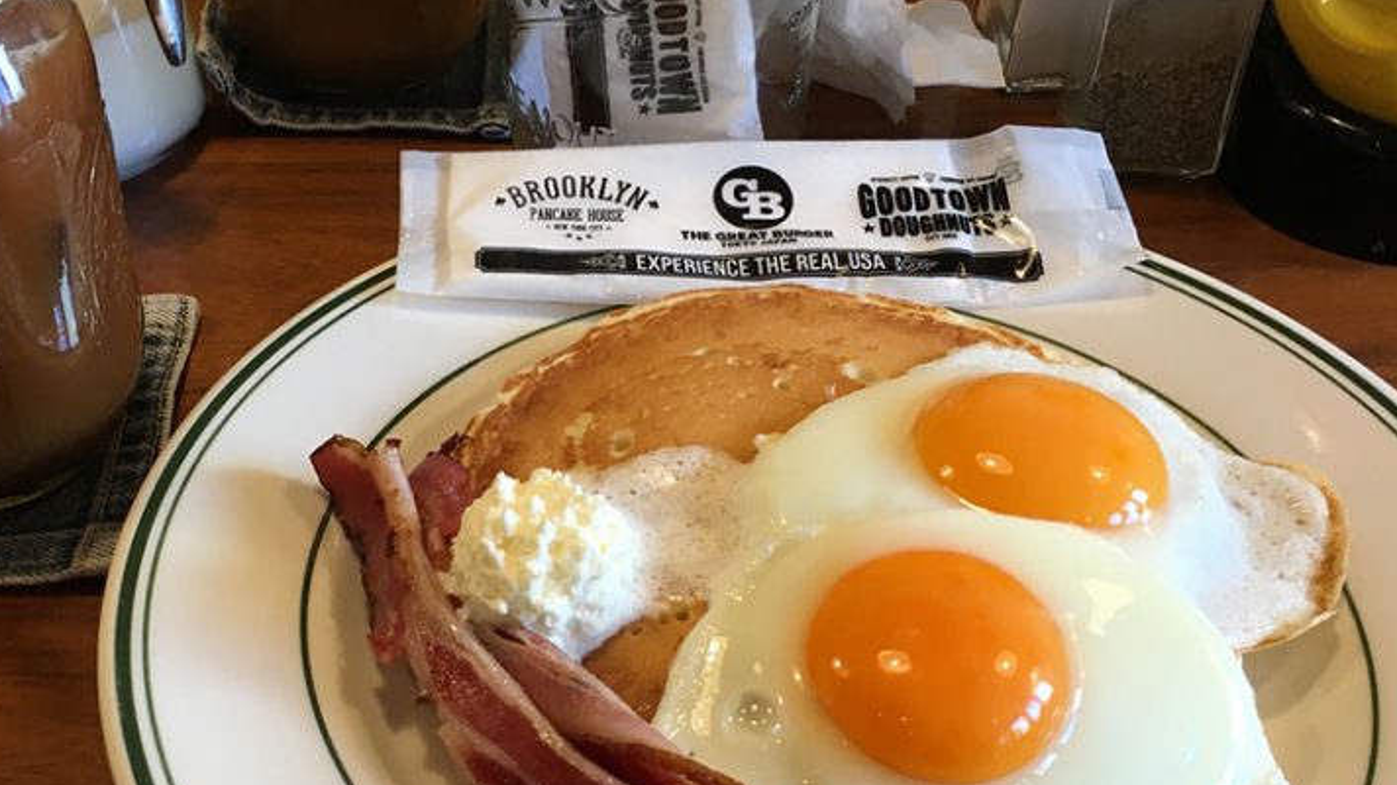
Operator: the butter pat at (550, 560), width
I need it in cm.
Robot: About 3.2cm.
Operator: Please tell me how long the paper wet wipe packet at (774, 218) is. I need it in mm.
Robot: I'd put the paper wet wipe packet at (774, 218) at 149mm.
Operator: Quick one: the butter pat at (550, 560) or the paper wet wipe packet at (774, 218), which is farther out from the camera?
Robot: Farther: the paper wet wipe packet
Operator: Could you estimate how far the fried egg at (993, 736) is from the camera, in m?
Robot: 0.335m, roughly.
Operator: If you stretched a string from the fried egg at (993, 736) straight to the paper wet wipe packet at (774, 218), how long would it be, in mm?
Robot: ~147mm
